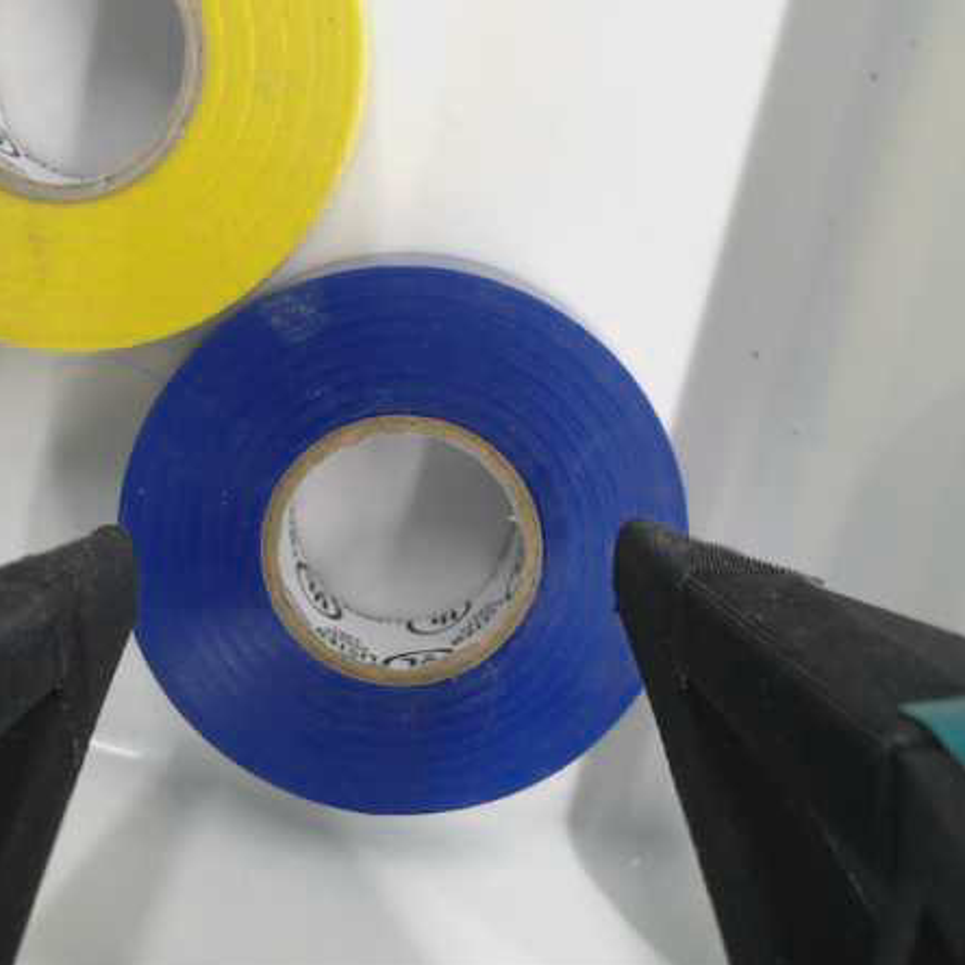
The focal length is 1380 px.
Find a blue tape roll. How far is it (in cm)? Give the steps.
Pixel: (205, 546)
Endpoints: (319, 803), (470, 270)
Size in the image = √((470 − 319)² + (803 − 270)²) = 554 px
Actual size ≈ 7.3 cm
Depth = focal length × actual size / size in the image = 1380 × 7.3 / 554 = 18.2 cm
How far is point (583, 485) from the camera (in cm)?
17.6
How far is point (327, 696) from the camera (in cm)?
18.3
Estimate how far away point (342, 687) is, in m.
0.183
